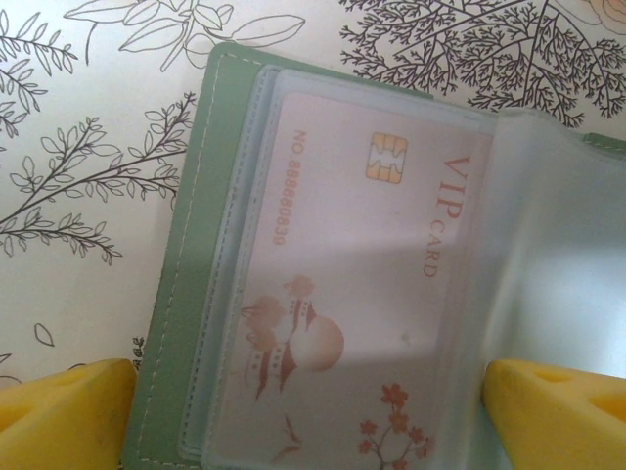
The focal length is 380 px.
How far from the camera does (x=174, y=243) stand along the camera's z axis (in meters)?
0.091

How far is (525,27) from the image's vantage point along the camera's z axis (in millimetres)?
108

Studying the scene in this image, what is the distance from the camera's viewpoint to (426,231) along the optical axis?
92 mm

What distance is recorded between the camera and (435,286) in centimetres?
9.1

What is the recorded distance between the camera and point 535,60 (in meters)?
0.107

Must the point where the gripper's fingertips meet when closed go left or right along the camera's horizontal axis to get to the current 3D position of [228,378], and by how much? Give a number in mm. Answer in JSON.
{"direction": "left", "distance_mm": 22}

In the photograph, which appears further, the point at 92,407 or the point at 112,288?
the point at 112,288

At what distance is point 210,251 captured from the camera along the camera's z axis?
90mm

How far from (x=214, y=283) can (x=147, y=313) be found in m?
0.023

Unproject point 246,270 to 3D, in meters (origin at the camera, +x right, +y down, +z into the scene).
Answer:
(-0.016, 0.008, 0.089)

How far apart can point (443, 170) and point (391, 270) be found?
0.028 meters

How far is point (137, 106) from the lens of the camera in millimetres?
101

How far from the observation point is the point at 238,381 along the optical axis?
0.087m

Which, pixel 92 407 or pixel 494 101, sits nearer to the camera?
pixel 92 407

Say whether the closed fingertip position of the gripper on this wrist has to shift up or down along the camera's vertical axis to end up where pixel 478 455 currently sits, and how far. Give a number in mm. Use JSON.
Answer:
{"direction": "down", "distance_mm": 19}

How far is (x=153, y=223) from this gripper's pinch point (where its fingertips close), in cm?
5.8

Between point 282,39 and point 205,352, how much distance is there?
84 mm

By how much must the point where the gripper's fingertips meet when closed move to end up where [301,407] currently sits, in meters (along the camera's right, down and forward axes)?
(-0.005, 0.006, -0.006)

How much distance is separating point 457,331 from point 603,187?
0.056 metres

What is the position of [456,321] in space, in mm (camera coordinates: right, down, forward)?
(33, 21, 91)

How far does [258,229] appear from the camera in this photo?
0.295 ft

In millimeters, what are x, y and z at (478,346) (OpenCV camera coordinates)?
(39, 26, 91)

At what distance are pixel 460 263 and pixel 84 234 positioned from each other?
0.311ft

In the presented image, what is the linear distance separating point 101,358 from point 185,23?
9.1 centimetres
